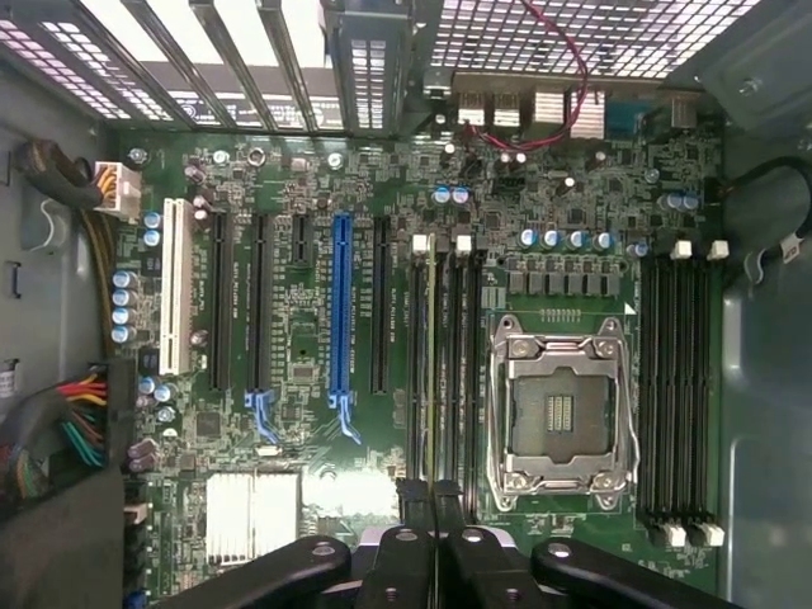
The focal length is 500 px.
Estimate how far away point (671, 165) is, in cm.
27.2
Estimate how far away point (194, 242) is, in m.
0.256
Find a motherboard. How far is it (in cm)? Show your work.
Position in the image: (353, 316)
Edge pixels: (139, 366), (718, 358)
Size in the image = √((718 - 139)² + (366 - 358)²) = 579 px
True size ≈ 30.6 cm
Depth = focal length · true size / size in the image = 500 · 30.6 / 579 = 26.4 cm
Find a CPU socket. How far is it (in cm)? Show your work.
Position in the image: (562, 437)
Edge pixels: (561, 336), (563, 493)
Size in the image = √((563 - 561)² + (493 - 336)²) = 157 px
True size ≈ 8.3 cm
Depth = focal length · true size / size in the image = 500 · 8.3 / 157 = 26.4 cm
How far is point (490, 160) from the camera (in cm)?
26.6
